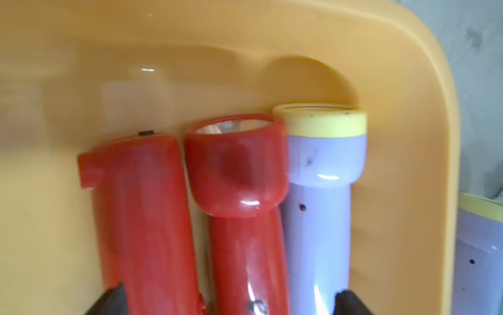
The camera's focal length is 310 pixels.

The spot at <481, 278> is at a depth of 25 cm.
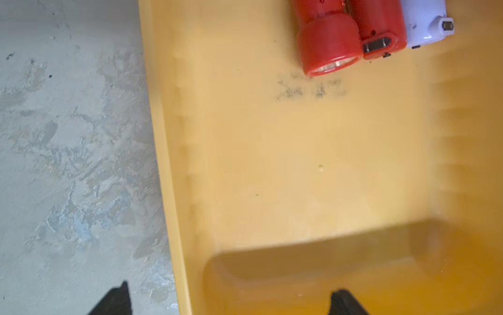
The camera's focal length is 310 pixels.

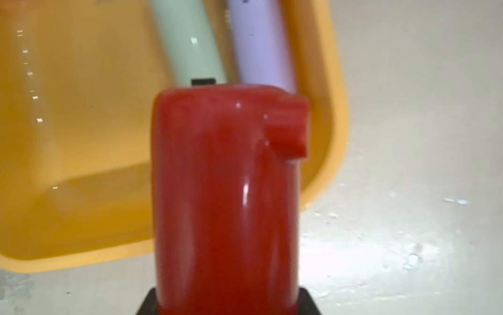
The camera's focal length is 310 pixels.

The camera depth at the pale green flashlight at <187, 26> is 20 cm.
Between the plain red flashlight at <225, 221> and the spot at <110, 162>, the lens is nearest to the plain red flashlight at <225, 221>.
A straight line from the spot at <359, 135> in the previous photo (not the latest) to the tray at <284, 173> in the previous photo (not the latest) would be 7 cm long.
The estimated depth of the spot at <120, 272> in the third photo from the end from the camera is 11 cm.
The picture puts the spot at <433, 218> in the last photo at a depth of 23 cm.
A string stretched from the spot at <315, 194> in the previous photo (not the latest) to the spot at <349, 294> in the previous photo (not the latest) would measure 18 cm.
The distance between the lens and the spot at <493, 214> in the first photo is 24 cm.
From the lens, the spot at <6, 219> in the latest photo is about 21 cm away.
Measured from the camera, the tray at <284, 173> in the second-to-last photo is 27 cm away.
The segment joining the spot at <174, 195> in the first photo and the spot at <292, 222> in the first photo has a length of 6 cm.
